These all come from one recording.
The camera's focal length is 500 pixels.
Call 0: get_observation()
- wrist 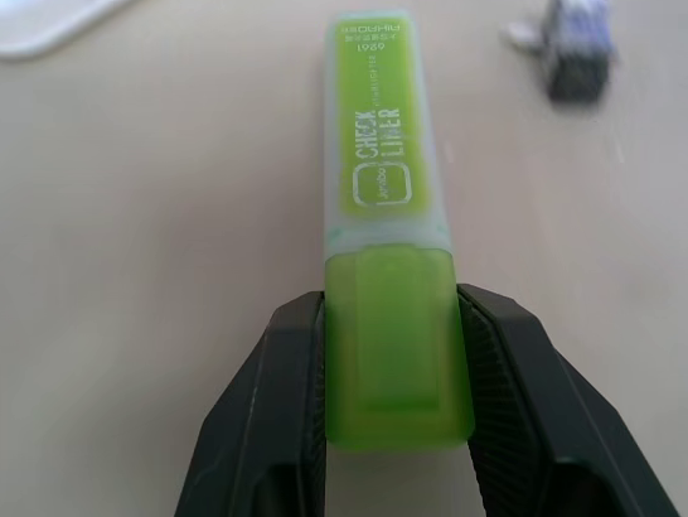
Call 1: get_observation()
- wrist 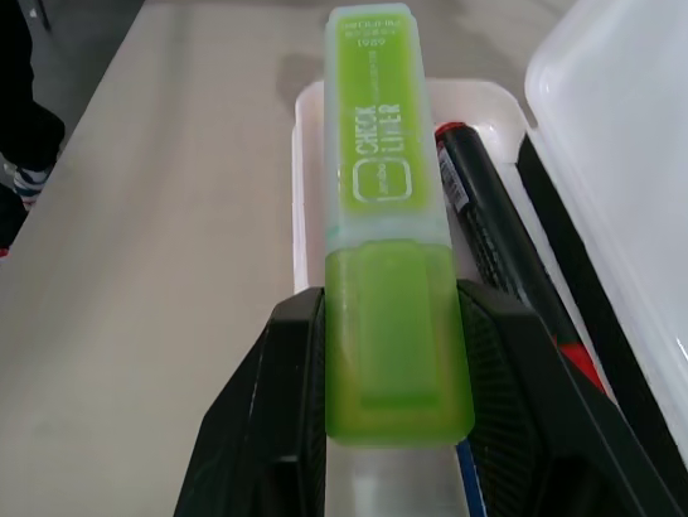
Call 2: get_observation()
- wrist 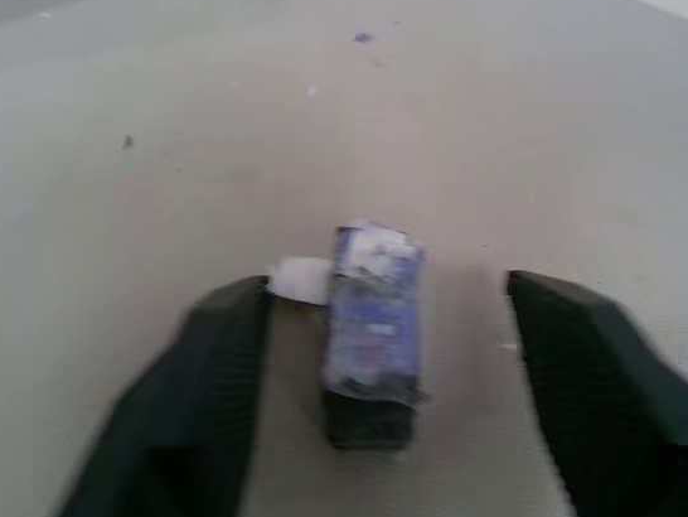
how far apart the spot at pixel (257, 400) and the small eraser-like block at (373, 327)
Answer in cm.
2.6cm.
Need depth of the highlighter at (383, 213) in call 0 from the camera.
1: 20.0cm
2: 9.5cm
2: 9.5cm
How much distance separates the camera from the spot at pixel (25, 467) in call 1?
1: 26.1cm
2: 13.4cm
2: 13.4cm
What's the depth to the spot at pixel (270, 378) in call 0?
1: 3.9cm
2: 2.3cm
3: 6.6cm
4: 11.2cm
3: 6.6cm
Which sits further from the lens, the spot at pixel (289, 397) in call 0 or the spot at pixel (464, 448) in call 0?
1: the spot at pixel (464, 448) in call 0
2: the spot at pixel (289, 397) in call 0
1: the spot at pixel (464, 448) in call 0
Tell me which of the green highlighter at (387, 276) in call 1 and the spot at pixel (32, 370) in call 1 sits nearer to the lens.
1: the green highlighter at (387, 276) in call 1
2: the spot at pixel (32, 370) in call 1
1: the green highlighter at (387, 276) in call 1
